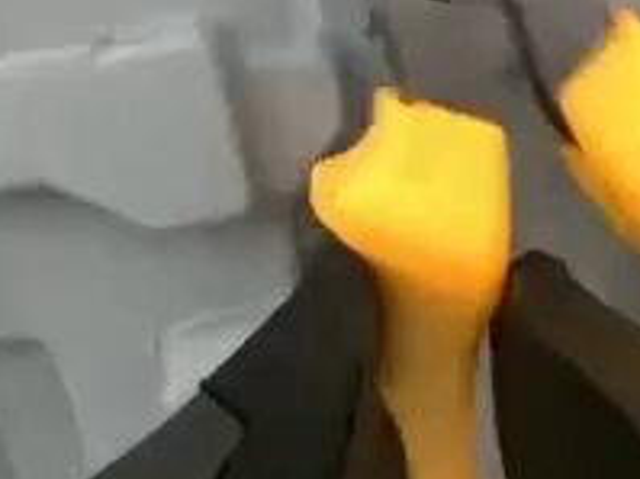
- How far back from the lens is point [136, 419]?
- About 5.3 in.
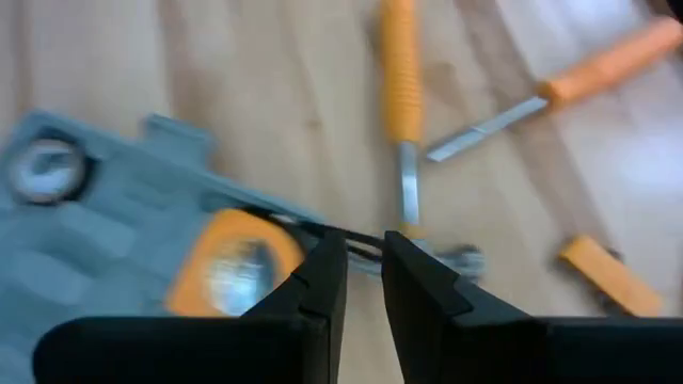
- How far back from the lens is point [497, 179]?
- About 8.1 in.
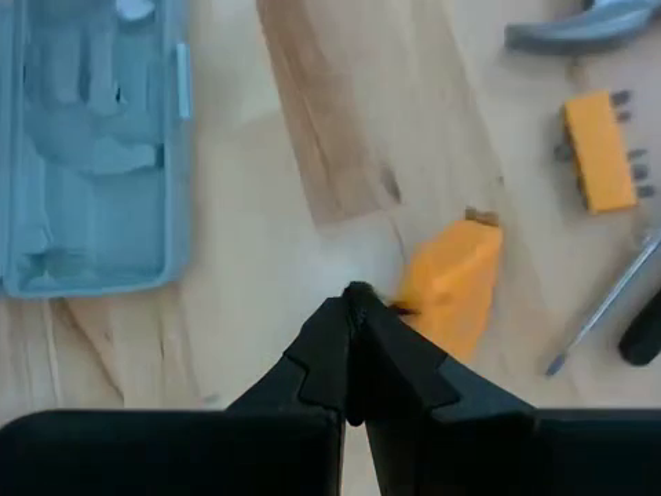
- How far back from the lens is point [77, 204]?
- About 10.6 in.
